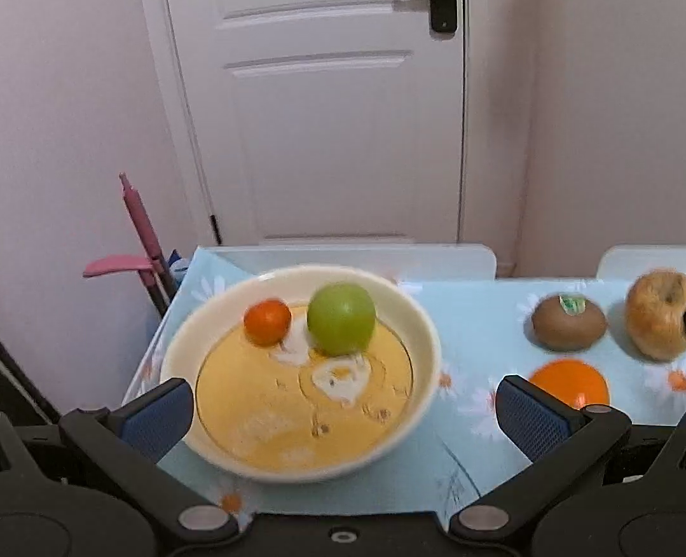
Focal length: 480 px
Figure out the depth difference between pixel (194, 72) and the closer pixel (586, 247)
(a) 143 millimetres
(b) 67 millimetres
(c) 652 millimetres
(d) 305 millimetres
(d)
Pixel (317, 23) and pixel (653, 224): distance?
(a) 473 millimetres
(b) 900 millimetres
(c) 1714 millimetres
(b)
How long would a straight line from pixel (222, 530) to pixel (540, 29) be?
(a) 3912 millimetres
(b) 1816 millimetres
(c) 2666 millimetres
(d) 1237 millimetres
(d)
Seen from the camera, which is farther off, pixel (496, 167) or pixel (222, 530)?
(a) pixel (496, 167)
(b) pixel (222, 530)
(a)
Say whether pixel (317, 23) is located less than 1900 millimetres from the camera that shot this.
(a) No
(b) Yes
(b)
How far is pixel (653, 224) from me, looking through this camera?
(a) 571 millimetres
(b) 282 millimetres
(a)
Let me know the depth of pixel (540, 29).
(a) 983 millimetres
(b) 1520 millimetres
(a)
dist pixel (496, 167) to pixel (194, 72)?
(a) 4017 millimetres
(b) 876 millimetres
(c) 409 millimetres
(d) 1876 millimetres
(b)
